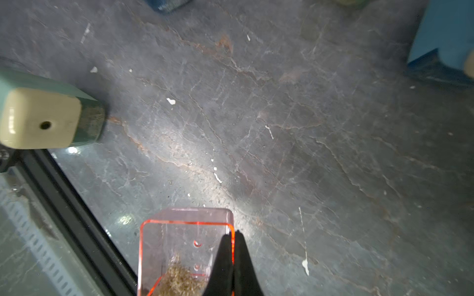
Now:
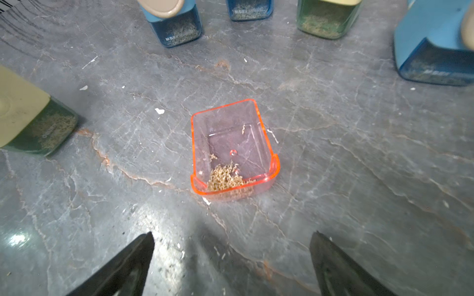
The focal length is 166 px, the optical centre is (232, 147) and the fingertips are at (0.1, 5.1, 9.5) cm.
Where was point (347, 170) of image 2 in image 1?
[323, 165]
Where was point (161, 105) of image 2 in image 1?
[171, 95]
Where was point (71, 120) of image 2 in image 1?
[100, 111]
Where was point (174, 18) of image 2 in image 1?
out of view
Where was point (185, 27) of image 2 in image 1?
out of view
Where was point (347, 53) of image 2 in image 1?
[362, 32]
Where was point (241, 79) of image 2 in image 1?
[244, 66]
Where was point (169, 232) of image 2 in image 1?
[197, 197]
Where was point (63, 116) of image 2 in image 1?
[92, 108]
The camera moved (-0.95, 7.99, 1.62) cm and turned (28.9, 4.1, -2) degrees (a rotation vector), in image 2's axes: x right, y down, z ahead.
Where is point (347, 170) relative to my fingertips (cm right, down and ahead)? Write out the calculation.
Match in image 1: (323, 165)
Lens distortion: small
Without the rotation = (323, 165) rotated by (-28.9, -4.1, 2) degrees = (323, 265)
Shift in y = 265 − 170 = 95 px
Pixels from centre = 265 − 147 = 118 px
Depth = (focal length × move down − pixels from centre × move ahead) ÷ shift = (166 × 7.99 − 118 × 1.62) ÷ 95 = (1326.34 − 191.16) ÷ 95 = 1135.18 ÷ 95 = 11.9 cm
Right of the camera = (x − centre x) × depth ÷ focal length = (347 − 232) × 11.9 ÷ 166 = 8.2 cm
Down from the camera = (y − centre y) × depth ÷ focal length = (170 − 147) × 11.9 ÷ 166 = 1.6 cm
From the fingertips = (right, down, depth) − fingertips = (8.2, 1.6, 11.9) − (0.1, 5.1, 9.5) = (8.1, -3.5, 2.4) cm
Between the fingers? no
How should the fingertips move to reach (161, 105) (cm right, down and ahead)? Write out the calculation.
Match in image 1: (171, 95)
Lens distortion: small
Without the rotation = (171, 95) rotated by (-28.9, -4.1, 2) degrees = (159, 178)
Shift in y = 178 − 105 = 73 px
Pixels from centre = 178 − 147 = 31 px
Depth = (focal length × move down − pixels from centre × move ahead) ÷ shift = (166 × 7.99 − 31 × 1.62) ÷ 73 = (1326.34 − 50.22) ÷ 73 = 1276.12 ÷ 73 = 17.5 cm
Right of the camera ≈ -7.5 cm
Down from the camera ≈ -4.1 cm
From the fingertips = (right, down, depth) − fingertips = (-7.5, -4.1, 17.5) − (0.1, 5.1, 9.5) = (-7.6, -9.2, 8.0) cm
Between the fingers? no
